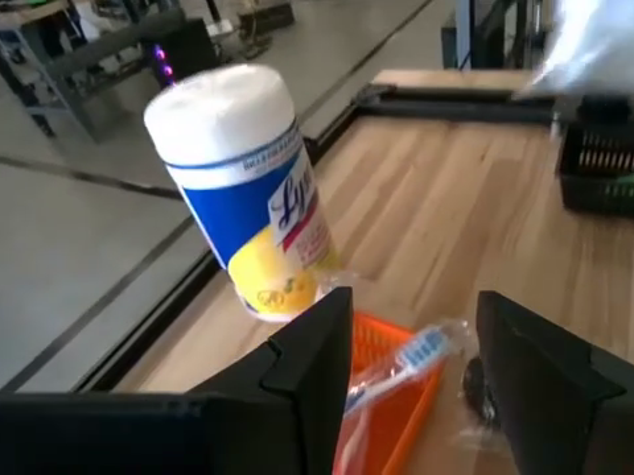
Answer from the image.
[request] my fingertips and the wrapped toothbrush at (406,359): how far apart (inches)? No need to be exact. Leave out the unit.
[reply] 7
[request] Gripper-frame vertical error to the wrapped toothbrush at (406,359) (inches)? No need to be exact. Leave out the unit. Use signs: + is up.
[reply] -5
